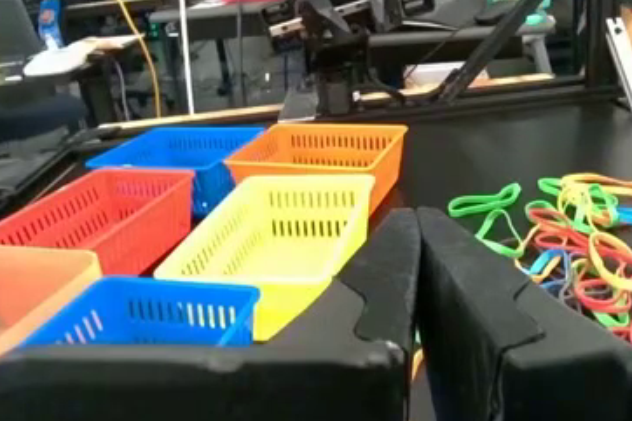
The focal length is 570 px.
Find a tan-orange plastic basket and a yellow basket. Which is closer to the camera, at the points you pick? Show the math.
Tan-orange plastic basket: pixel (297, 147), depth ~ 61.0 cm
Yellow basket: pixel (278, 238), depth ~ 48.2 cm
Compare the depths: 48.2 < 61.0
Answer: yellow basket
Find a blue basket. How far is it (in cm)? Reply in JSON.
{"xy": [170, 147], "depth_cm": 65.3}
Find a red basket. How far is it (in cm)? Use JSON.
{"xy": [119, 196], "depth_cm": 53.9}
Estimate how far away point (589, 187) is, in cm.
49.4
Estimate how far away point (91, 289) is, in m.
0.339
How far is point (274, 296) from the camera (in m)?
0.333
